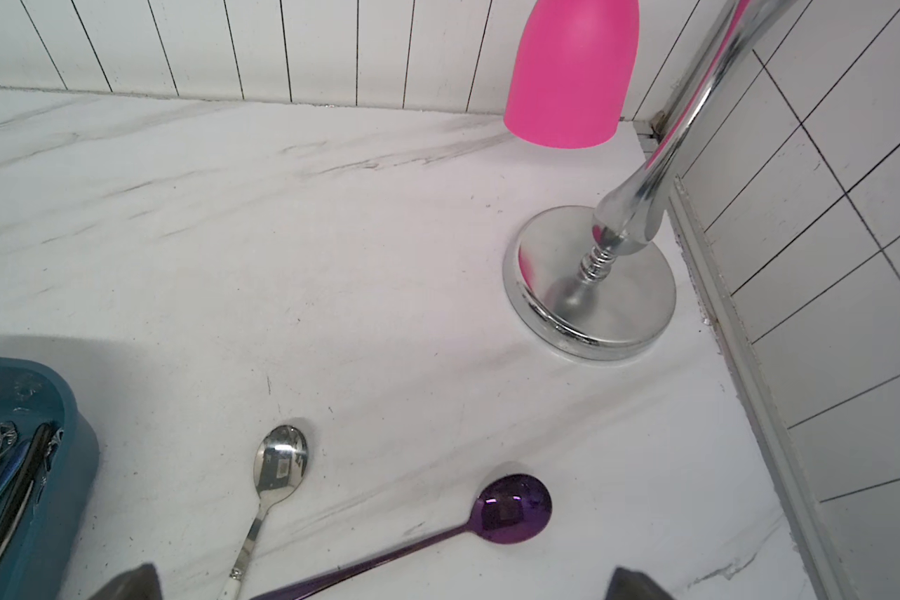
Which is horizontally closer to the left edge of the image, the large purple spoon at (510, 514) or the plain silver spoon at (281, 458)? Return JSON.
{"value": "the plain silver spoon"}

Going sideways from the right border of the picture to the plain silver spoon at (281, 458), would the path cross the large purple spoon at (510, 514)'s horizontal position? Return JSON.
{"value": "yes"}

